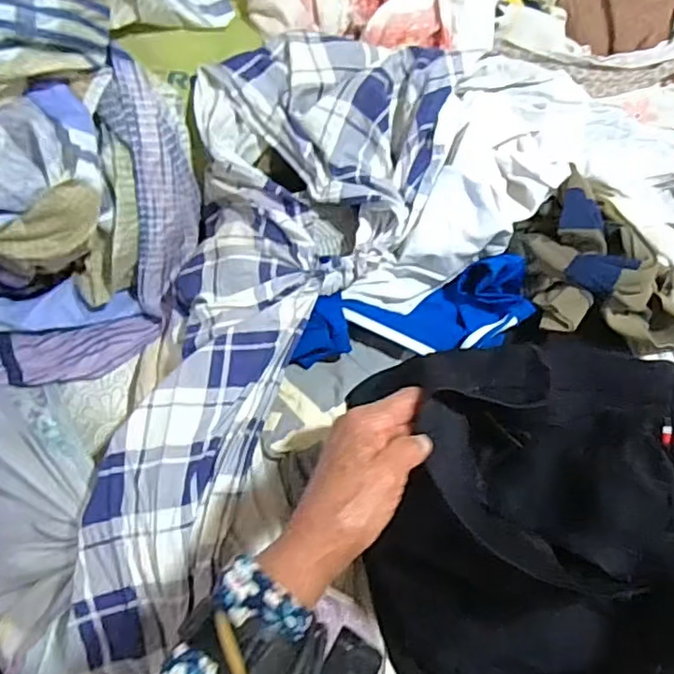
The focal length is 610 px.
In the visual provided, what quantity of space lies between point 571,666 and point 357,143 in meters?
0.59

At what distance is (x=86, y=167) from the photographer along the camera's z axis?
24.21 inches

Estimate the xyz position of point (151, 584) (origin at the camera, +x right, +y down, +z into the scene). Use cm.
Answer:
(-15.2, 21.1, 56.0)

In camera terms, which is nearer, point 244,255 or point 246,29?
point 244,255

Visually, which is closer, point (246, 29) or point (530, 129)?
point (530, 129)

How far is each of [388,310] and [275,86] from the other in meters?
0.29

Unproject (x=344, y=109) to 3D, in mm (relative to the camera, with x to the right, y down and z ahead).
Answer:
(15, -263, 698)

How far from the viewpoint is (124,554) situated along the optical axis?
0.57 metres

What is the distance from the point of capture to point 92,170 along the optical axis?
620 mm

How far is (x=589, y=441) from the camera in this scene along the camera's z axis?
0.54 metres

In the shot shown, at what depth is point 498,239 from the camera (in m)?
0.63

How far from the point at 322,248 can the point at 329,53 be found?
0.787ft

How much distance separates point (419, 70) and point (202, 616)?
0.61 metres

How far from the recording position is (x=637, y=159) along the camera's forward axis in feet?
2.48

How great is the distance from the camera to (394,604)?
0.59 meters

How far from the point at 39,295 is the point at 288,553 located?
0.55 m

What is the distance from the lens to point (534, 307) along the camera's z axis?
2.057ft

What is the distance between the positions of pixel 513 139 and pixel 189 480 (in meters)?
0.49

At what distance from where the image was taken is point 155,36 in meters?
0.71

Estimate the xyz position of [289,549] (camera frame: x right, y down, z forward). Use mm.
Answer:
(-21, 111, 332)
